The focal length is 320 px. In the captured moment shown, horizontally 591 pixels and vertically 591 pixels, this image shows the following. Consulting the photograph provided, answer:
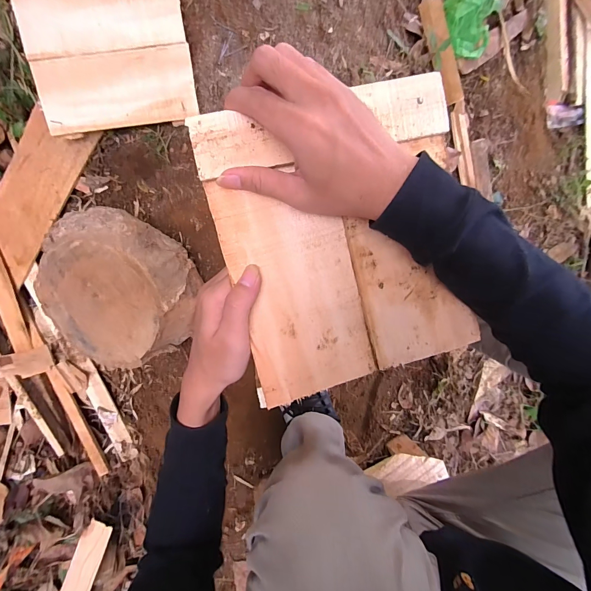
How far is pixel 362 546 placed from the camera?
0.627ft

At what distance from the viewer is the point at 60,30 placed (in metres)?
0.494

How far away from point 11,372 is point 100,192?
46.2cm

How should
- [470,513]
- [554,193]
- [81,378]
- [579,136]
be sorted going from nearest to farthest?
1. [470,513]
2. [81,378]
3. [554,193]
4. [579,136]

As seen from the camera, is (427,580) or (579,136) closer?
(427,580)

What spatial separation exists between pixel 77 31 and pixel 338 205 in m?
0.559

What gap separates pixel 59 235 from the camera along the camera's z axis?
0.440 metres

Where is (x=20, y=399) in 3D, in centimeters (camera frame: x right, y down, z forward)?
(-61.7, 23.2, 72.6)

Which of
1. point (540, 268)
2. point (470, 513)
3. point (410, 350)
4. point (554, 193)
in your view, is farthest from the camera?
point (554, 193)

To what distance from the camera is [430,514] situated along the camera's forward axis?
0.486 m

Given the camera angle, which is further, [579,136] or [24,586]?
[579,136]

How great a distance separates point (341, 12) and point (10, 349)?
37.77 inches

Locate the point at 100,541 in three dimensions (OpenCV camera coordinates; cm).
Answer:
(-41.6, 52.5, 69.1)

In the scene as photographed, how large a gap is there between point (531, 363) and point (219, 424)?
30.4 centimetres

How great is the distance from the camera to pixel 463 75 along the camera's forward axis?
801 mm

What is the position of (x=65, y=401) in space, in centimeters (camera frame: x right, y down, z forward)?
(-52.9, 24.3, 74.3)

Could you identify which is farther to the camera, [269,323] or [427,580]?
[269,323]

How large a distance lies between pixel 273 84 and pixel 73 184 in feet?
1.796

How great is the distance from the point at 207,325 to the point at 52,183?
54.4 centimetres

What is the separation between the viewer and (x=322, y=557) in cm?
18.9

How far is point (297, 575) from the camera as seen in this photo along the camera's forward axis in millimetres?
186

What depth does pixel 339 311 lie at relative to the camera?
29.3cm

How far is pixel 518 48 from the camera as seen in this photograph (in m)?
0.887
